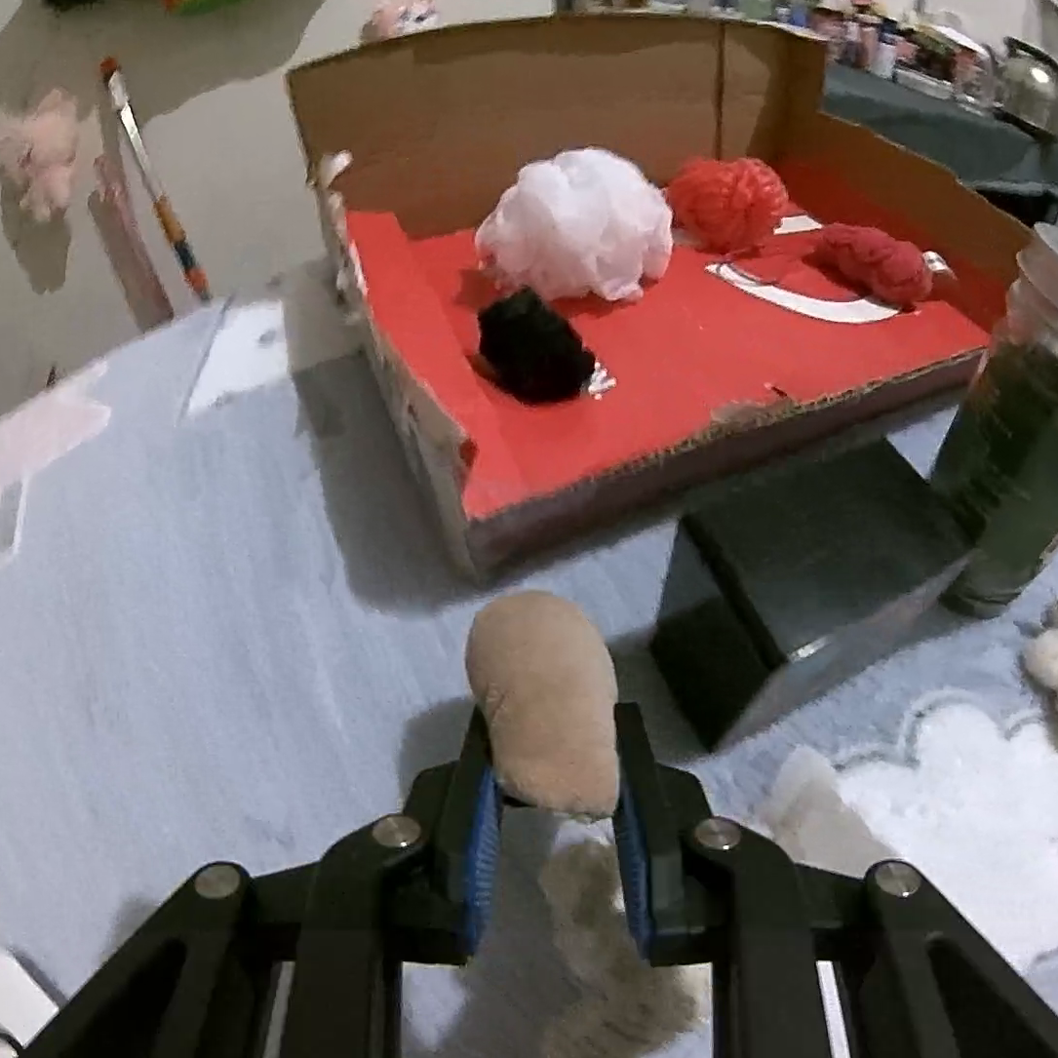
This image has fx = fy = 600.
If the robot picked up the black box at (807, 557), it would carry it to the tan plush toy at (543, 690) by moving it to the left in the frame.
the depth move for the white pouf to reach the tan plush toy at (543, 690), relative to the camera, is closer
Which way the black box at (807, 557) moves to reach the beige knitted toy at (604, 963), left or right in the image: left.
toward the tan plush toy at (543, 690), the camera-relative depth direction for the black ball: closer
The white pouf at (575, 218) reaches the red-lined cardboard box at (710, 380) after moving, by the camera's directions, 5.6 centimeters right, 7.7 centimeters down and 0.3 centimeters forward.
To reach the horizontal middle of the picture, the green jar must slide left.
